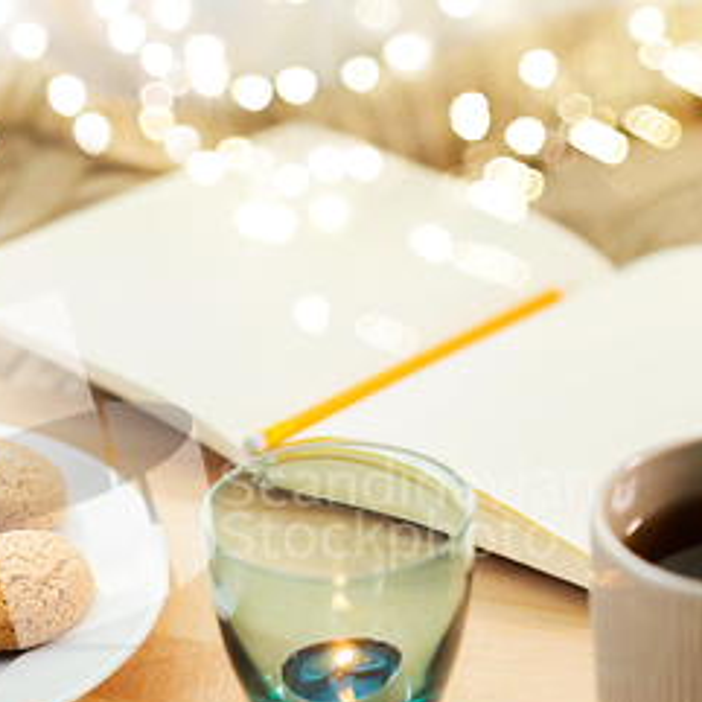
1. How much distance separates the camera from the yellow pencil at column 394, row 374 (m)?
0.808 metres
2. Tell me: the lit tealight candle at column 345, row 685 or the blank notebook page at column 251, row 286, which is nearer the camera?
the lit tealight candle
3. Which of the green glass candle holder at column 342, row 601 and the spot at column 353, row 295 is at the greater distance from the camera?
the spot at column 353, row 295
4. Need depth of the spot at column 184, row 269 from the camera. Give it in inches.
35.5 inches
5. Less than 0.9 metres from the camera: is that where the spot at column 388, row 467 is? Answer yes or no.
yes
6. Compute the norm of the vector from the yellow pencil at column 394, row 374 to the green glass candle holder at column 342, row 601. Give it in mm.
233 millimetres
